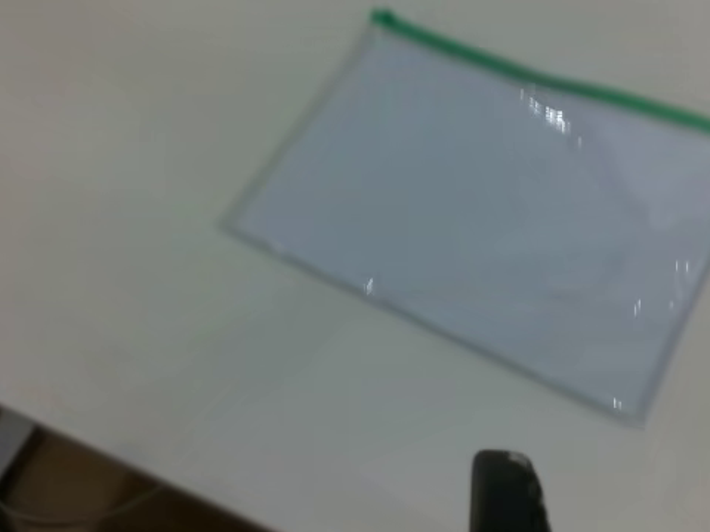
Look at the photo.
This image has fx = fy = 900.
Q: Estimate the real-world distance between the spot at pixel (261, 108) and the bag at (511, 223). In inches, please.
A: 8.5
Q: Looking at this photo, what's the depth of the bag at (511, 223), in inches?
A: 24.7
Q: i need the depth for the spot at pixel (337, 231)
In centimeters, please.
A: 63.6
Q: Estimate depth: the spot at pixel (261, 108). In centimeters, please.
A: 69.7
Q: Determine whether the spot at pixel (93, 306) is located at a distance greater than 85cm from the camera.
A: no
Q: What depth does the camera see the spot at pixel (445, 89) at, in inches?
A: 27.2
